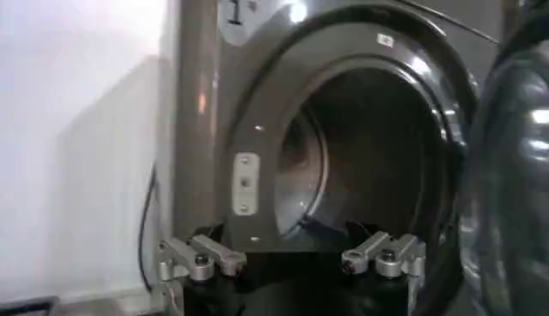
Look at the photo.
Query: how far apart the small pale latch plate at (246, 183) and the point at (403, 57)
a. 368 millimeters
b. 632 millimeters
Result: a. 368 millimeters
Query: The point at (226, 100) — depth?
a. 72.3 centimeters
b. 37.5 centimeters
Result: b. 37.5 centimeters
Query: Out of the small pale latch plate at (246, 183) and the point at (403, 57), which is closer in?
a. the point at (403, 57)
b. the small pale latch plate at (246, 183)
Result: b. the small pale latch plate at (246, 183)
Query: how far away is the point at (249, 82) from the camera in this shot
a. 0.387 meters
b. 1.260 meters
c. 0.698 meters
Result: a. 0.387 meters
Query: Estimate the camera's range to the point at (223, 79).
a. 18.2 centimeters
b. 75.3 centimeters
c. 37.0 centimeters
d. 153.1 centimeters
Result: c. 37.0 centimeters
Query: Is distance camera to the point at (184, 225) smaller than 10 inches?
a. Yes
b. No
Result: b. No
